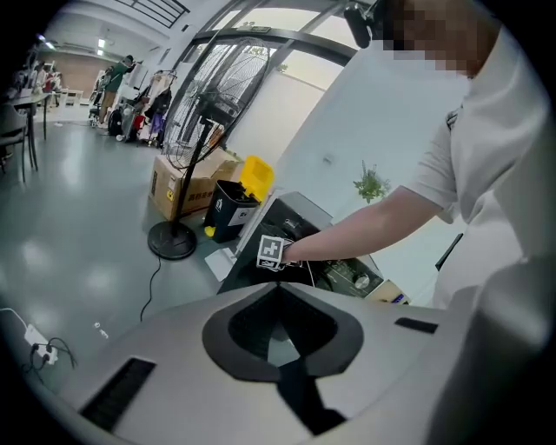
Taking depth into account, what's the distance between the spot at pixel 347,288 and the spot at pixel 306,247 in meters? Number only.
0.339
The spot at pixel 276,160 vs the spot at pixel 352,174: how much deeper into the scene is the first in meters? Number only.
0.235
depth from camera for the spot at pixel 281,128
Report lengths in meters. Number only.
1.198
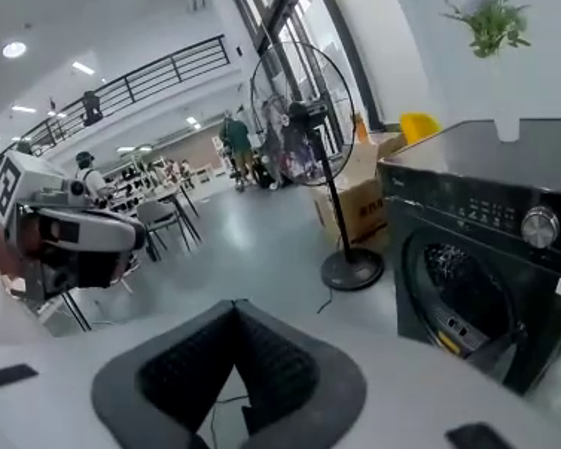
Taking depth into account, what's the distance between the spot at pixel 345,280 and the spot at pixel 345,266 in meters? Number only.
0.124
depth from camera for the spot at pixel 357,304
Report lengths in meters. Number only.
1.307
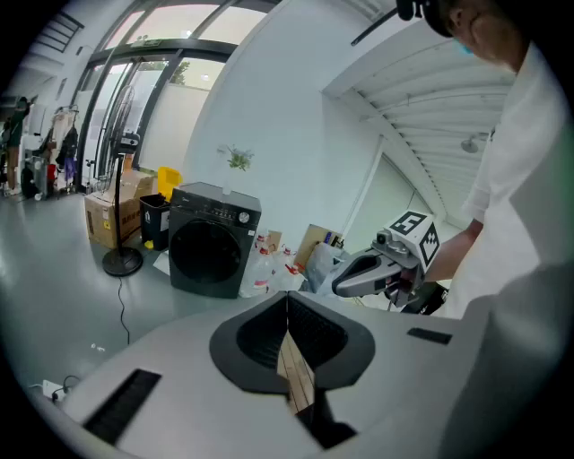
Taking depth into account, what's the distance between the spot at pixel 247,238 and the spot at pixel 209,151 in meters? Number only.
1.102
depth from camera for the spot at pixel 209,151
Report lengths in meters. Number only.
1.228
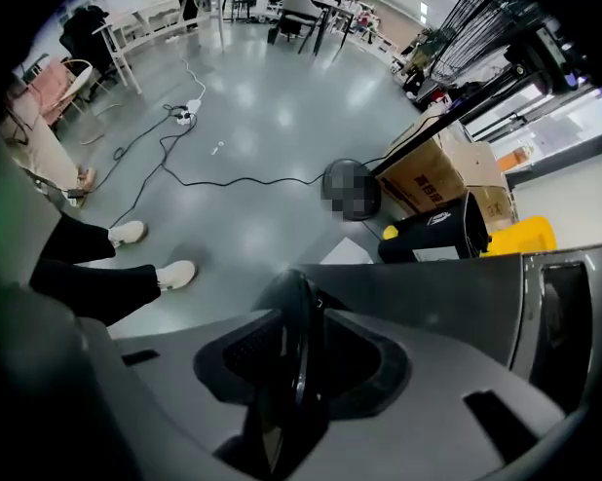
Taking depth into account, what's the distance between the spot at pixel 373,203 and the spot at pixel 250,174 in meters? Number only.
0.735
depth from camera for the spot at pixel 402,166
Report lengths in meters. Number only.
0.701
